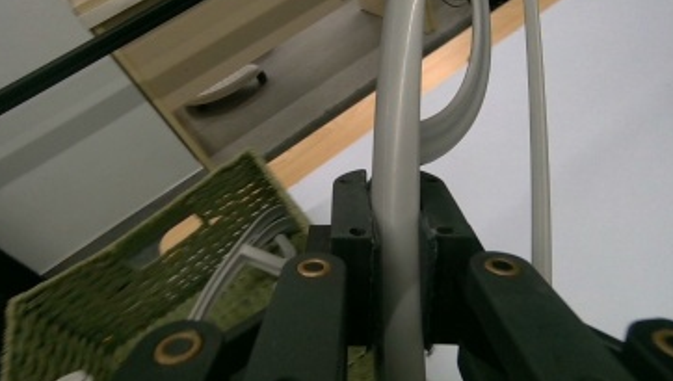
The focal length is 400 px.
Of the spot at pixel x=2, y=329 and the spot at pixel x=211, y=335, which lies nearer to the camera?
the spot at pixel x=211, y=335
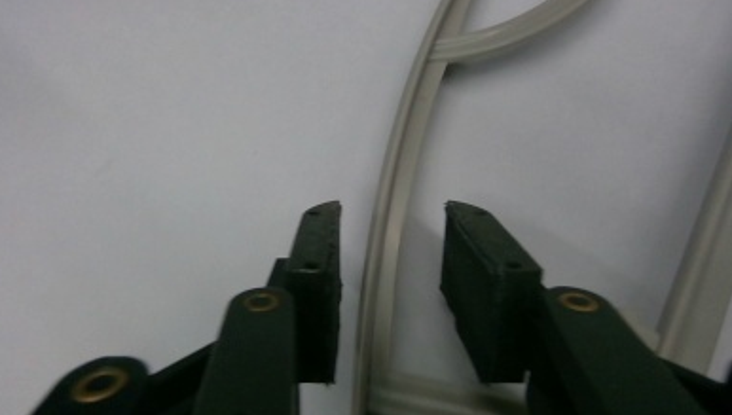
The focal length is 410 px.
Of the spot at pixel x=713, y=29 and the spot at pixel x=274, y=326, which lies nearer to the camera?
the spot at pixel x=274, y=326
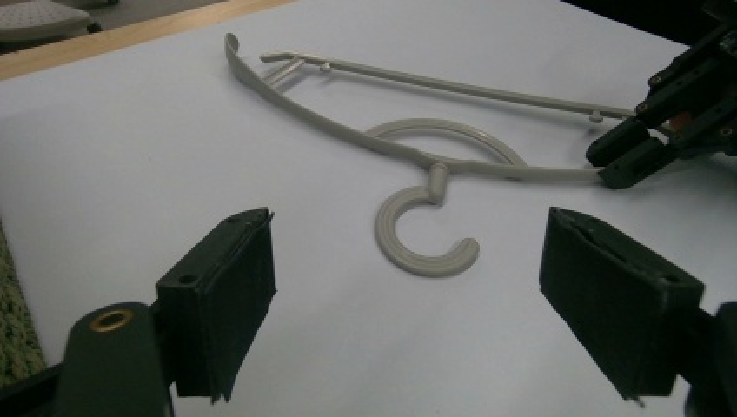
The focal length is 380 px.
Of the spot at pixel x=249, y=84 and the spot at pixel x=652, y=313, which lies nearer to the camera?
the spot at pixel x=652, y=313
